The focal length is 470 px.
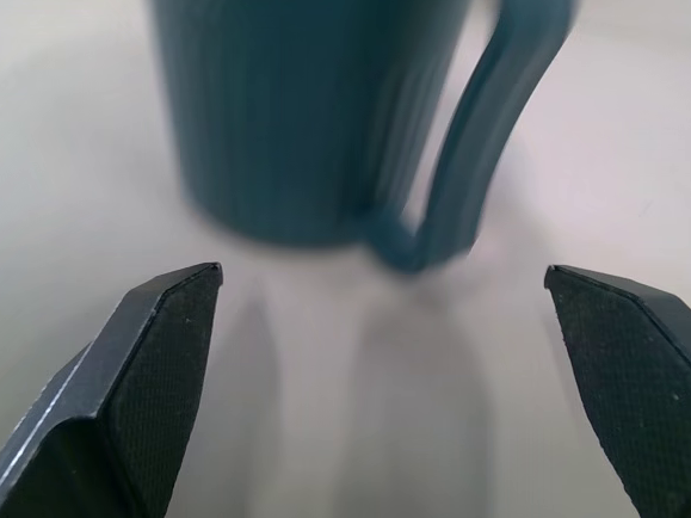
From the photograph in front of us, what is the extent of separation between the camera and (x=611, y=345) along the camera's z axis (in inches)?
3.19

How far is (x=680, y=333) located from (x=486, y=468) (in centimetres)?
5.2

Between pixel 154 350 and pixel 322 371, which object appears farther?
pixel 322 371

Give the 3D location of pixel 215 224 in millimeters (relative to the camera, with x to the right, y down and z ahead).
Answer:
(-39, -10, 141)

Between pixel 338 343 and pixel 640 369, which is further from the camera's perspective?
pixel 338 343

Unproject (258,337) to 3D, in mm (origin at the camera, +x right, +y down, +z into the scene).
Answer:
(-22, 20, 117)

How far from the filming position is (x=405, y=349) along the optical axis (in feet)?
0.394

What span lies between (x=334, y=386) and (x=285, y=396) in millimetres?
12

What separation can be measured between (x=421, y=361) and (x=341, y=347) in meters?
0.020

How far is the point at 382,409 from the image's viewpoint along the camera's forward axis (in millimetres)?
109

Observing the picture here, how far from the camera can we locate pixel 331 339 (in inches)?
4.70

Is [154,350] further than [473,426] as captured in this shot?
No

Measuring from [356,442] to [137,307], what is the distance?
5.7 centimetres

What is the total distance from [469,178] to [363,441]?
6.2 centimetres

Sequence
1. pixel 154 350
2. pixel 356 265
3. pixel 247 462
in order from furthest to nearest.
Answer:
pixel 356 265
pixel 247 462
pixel 154 350

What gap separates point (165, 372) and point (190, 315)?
0.015 metres

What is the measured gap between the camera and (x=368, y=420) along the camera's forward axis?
0.107 m

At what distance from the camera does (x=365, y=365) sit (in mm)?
116

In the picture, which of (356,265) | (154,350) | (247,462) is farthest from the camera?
(356,265)

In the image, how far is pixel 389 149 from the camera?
0.123 m

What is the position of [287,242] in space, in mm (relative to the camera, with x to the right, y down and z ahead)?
(-17, -5, 138)

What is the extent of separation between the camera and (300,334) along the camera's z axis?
4.70 inches

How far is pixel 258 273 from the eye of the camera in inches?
5.15
